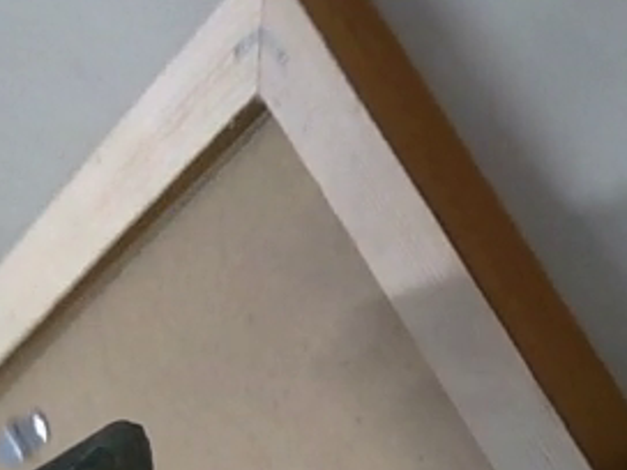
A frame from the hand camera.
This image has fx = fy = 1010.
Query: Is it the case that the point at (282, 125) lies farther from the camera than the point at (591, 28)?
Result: Yes.
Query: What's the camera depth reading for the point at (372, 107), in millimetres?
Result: 155
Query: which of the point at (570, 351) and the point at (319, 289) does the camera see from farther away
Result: point at (319, 289)
